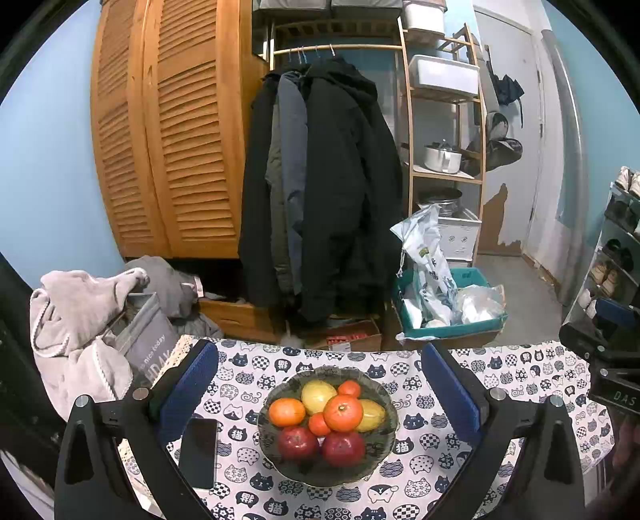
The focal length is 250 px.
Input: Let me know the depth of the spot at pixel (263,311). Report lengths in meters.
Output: It's roughly 0.913 m from the lens.
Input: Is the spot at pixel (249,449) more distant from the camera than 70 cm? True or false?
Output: False
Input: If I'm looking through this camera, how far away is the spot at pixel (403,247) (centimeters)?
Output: Close to 60.2 cm.
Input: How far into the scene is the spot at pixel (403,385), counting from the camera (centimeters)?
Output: About 43.8 cm.
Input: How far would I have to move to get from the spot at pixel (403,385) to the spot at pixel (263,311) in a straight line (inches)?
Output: Close to 24.2 in.
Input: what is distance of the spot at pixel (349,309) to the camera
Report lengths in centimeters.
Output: 100.3 cm or so.
